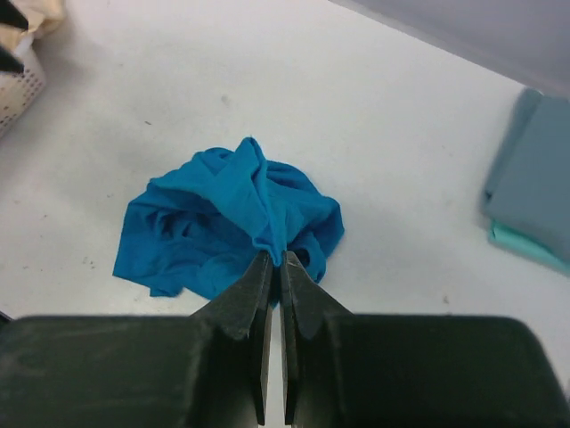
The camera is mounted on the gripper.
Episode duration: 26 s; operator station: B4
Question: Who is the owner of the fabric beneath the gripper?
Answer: The photograph does not indicate this.

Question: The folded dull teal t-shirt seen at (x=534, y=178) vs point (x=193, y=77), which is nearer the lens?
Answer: the folded dull teal t-shirt seen at (x=534, y=178)

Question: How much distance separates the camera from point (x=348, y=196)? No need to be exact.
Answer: 20 inches

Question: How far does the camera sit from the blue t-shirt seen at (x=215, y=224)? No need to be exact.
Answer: 20 inches

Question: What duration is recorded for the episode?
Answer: 26 s

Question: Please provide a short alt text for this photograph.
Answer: A black gripper reaches towards fabric on a pale tabletop.

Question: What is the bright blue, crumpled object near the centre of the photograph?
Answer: It is a piece of fabric, possibly a garment.

